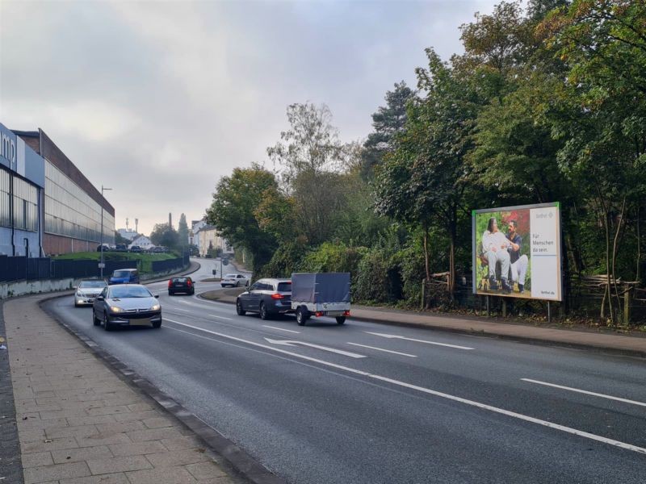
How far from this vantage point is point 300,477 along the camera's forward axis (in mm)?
5246

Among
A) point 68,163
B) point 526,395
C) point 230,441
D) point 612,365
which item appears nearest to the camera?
point 230,441

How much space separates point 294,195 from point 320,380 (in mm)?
31249

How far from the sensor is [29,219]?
53.1 meters

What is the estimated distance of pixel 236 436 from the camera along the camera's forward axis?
652 centimetres

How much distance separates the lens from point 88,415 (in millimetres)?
7125

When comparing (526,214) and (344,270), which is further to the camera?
(344,270)

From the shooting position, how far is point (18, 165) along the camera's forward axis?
48094 millimetres

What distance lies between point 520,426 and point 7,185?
158 ft

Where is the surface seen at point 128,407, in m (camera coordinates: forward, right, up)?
(7.52, -2.52, -2.15)

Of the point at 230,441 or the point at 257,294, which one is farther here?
the point at 257,294

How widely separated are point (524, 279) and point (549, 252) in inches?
52.9

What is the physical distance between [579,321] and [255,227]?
33.6 meters

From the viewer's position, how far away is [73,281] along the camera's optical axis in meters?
52.7

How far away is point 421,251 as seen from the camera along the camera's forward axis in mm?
26016

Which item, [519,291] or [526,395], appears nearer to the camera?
[526,395]

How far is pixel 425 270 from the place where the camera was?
83.3 ft

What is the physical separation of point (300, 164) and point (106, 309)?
23292 mm

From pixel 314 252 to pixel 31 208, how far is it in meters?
31.1

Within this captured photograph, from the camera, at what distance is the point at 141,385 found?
29.9 feet

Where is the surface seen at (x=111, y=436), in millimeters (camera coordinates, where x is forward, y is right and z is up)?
(6238, -2275, -2093)

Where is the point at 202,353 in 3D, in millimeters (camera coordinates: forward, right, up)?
(13086, -2729, -2528)

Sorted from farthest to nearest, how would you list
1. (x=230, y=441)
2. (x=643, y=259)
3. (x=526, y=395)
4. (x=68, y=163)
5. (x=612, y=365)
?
(x=68, y=163) → (x=643, y=259) → (x=612, y=365) → (x=526, y=395) → (x=230, y=441)
